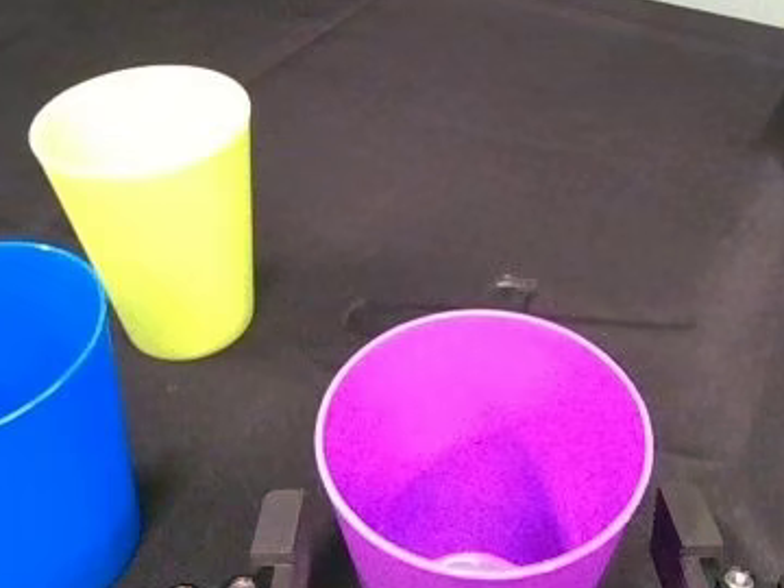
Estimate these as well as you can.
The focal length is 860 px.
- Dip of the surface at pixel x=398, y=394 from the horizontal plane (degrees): 85°
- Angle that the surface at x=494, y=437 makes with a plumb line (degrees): 5°
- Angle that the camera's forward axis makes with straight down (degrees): 48°
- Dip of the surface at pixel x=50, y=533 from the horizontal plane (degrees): 83°
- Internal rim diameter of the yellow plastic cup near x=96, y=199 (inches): 2.3 inches
